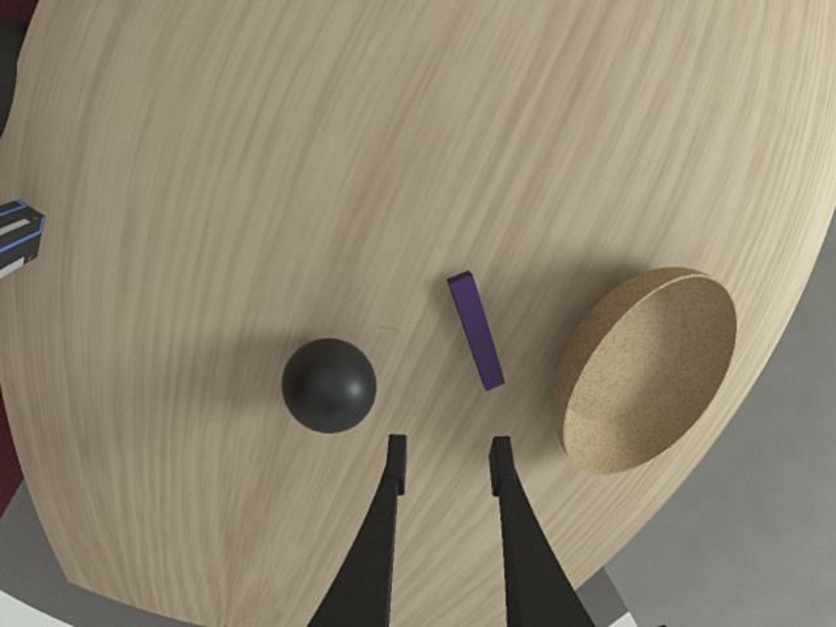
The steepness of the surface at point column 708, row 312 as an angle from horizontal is 62°.
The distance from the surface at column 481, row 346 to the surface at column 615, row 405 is 5 inches.
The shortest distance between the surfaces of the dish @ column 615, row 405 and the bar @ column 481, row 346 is 1 inch.
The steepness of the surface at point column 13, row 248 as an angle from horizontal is 90°.
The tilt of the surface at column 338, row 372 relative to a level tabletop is 50°.
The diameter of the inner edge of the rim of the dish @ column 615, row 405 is 5 inches.
